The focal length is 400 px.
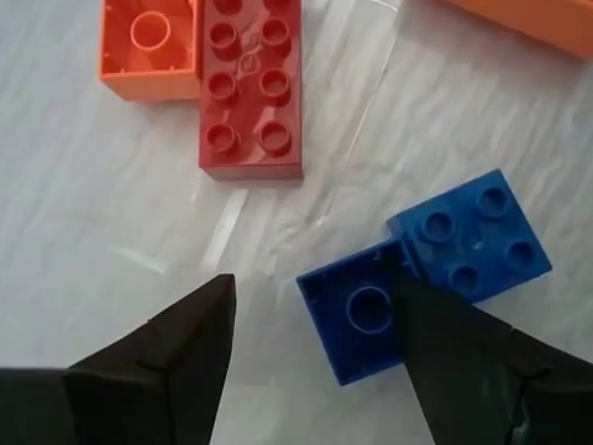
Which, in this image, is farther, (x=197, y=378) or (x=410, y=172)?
(x=410, y=172)

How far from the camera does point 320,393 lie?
0.440ft

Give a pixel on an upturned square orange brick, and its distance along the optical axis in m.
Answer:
(150, 47), 0.125 m

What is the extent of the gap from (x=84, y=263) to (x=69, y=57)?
0.267ft

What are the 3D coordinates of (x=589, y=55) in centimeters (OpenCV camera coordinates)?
(9.0, -5.2, 13.0)

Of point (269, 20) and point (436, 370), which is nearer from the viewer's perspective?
point (436, 370)

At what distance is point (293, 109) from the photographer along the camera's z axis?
4.80 inches

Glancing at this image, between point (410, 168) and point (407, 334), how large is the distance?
0.064 m

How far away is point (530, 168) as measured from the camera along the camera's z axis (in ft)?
0.457

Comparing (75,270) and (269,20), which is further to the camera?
(75,270)

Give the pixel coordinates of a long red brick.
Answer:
(251, 87)

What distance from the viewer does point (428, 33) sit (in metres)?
0.146

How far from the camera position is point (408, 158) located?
0.141 m

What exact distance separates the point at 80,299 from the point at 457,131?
0.147 meters

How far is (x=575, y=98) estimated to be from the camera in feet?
0.463

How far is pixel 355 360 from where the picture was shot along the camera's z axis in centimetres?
11.3

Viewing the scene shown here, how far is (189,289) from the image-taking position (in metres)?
0.139

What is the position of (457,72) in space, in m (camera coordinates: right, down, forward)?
(0.056, -0.052, 0.144)
